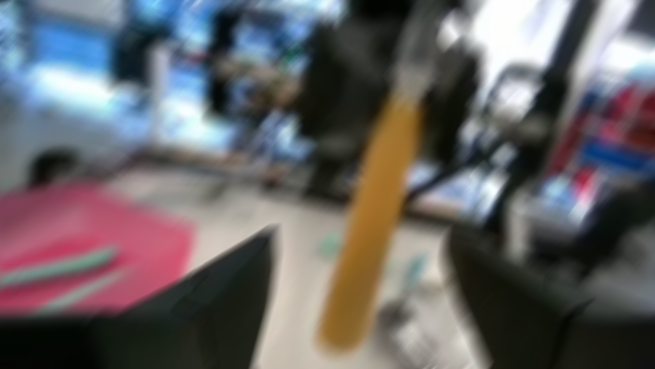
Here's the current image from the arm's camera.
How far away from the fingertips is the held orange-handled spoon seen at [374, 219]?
about 1.0 centimetres

